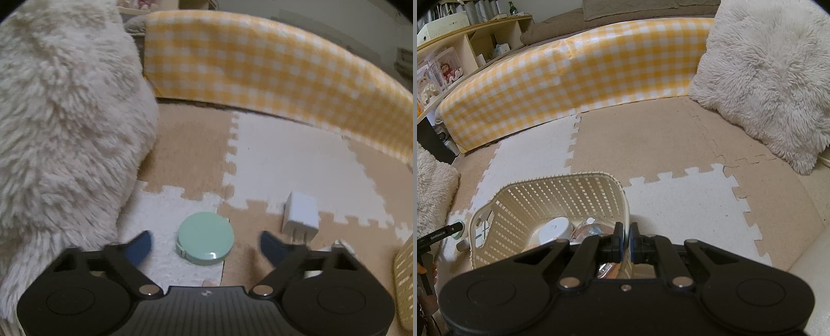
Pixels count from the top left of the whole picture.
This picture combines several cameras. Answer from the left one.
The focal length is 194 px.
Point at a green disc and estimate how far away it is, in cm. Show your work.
Location: (205, 238)
Endpoints: (178, 227), (230, 249)
Span in the image = √((230 − 178)² + (249 − 227)²) = 56 px
Actual span ≈ 4.9 cm
Depth = focal length × actual span / span in the image = 194 × 4.9 / 56 = 17.0 cm
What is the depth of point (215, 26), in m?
0.29
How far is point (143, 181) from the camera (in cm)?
22.7
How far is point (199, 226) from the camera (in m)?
0.17
